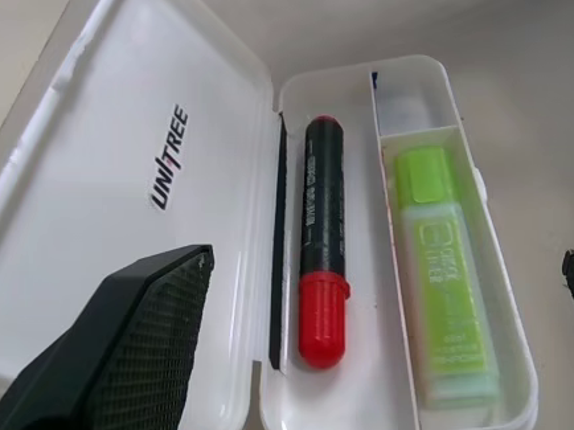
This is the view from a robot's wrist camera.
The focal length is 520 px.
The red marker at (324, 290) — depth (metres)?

approx. 0.192 m

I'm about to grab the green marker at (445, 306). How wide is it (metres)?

approx. 0.026 m

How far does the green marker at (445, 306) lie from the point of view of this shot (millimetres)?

approx. 178 mm

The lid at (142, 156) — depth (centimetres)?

approx. 17.1 cm

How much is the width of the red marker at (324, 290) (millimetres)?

approx. 16 mm

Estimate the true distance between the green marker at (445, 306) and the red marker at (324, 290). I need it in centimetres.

approx. 4.4 cm

